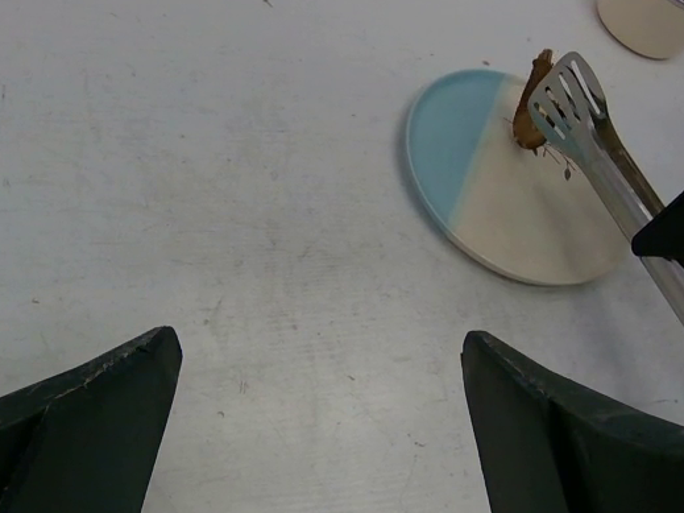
**Question:** What is the Euclidean distance between the spot at (571, 9) and the spot at (541, 61) (millimetres)? Use a full sentence.
**Answer:** The distance separating the spot at (571, 9) and the spot at (541, 61) is roughly 230 mm.

**Question:** Need to know if the spot at (537, 458) is further from the camera than the spot at (370, 268).
**Answer:** no

**Question:** Measure the spot at (377, 456) to the spot at (398, 199), straight line. In millimetres, please. Use a full sentence.
**Answer:** The straight-line distance between the spot at (377, 456) and the spot at (398, 199) is 186 mm.

**Question:** From the camera's viewpoint, is the spot at (541, 61) closer in than the spot at (129, 488)?
**Answer:** no

